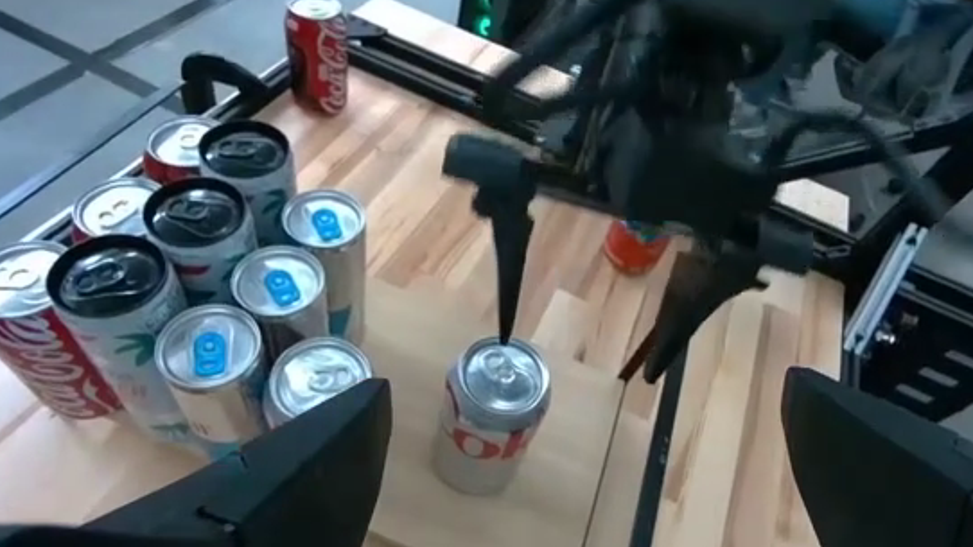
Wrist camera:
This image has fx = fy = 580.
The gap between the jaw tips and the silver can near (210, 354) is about 26.2 cm.
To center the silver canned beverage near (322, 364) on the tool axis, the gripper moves 12.0 cm left and 9.0 cm down.
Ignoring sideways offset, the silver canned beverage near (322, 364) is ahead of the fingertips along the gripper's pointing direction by 20.1 cm.
